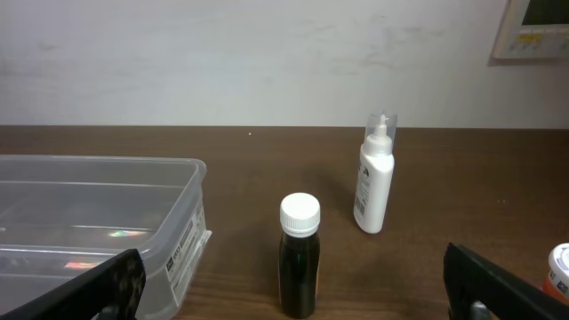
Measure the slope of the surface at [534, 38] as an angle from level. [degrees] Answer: 87
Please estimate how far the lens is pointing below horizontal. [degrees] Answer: 30
